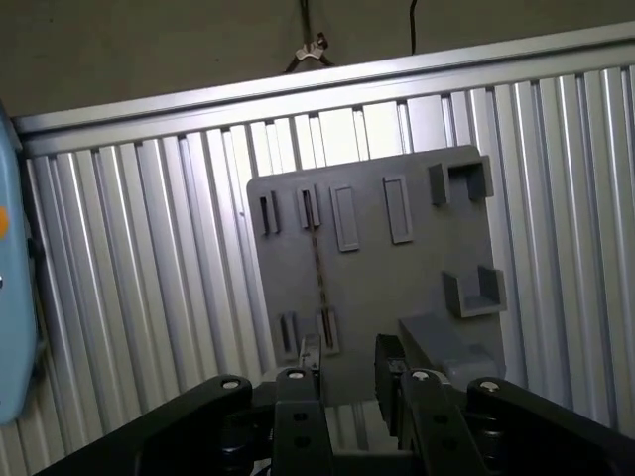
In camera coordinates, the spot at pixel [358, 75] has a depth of 34 centimetres.
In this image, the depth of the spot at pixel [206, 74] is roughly 109 centimetres.
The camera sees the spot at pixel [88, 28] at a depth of 110 centimetres.
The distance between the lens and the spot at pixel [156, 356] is 36 centimetres.
